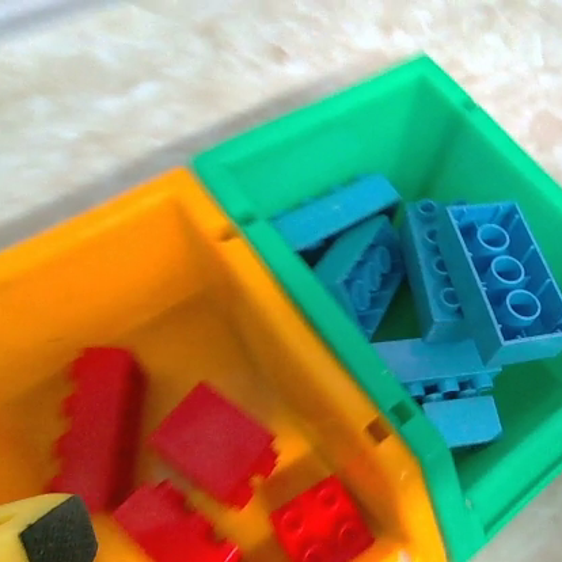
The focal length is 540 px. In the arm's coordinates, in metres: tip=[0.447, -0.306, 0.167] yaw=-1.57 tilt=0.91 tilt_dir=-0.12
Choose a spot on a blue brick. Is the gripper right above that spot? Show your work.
Blue brick: at (515, 308)
Going straight down, the gripper lands at: (302, 557)
Offset right in the image: about 0.072 m
Offset up in the image: about 0.085 m
Image right, in the arm's axes = (cos(yaw), sin(yaw)) = (cos(-1.57), sin(-1.57)) = (0.001, -1.000)
Image up, in the arm's axes = (-sin(yaw), cos(yaw)) = (1.000, 0.001)
Move = offset right * image right + offset up * image up = 0.072 * (0.001, -1.000) + 0.085 * (1.000, 0.001) = (0.085, -0.072) m
Goal = tip + move = (0.447, -0.306) + (0.085, -0.072) = (0.532, -0.378) m
Length of the move = sqrt(0.085^2 + (-0.072)^2) = 0.111 m
Lined up (within 0.02 m)? 0.111 >= 0.02, so no
